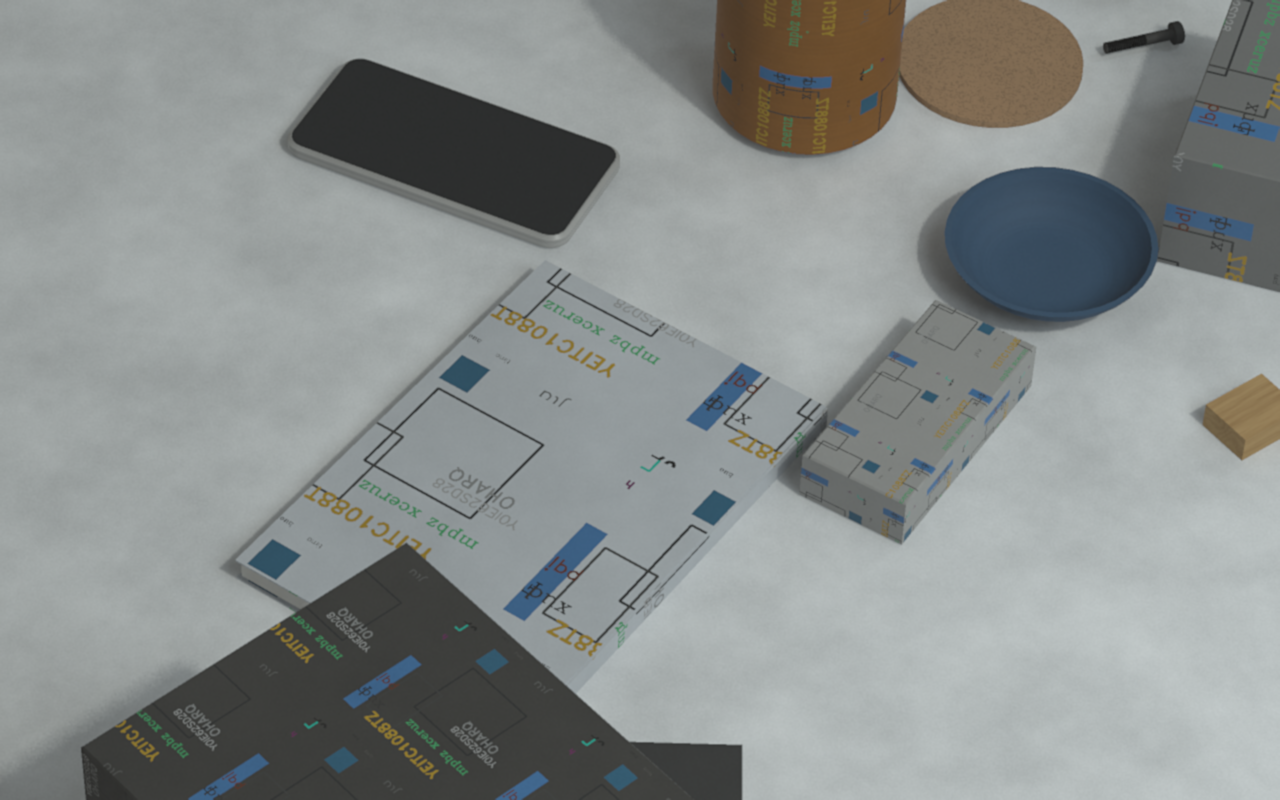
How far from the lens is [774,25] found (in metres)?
2.102

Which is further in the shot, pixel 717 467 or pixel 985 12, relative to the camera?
pixel 985 12

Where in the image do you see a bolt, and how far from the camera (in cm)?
(1150,38), 221.6 cm

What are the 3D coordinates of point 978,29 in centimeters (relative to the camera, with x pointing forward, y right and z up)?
(222.2, 16.5, 18.1)

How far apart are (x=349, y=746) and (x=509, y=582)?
0.844ft

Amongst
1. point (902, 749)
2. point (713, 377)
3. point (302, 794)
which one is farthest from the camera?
point (713, 377)

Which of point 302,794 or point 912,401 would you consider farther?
point 912,401

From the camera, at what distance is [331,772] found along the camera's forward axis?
1.703 meters

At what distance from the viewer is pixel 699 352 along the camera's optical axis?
6.744 ft

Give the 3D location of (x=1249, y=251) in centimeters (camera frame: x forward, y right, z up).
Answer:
(209.7, 28.1, 6.8)

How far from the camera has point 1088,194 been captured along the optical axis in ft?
6.978

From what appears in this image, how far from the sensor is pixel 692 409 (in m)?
2.031

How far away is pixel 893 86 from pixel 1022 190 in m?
0.083

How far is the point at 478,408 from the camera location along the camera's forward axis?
2.028 meters

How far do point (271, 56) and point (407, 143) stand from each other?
0.316ft

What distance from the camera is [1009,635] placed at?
196.2cm

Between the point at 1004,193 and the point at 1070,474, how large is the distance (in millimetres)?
165

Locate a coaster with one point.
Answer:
[990,62]

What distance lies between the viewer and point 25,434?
2.026 m
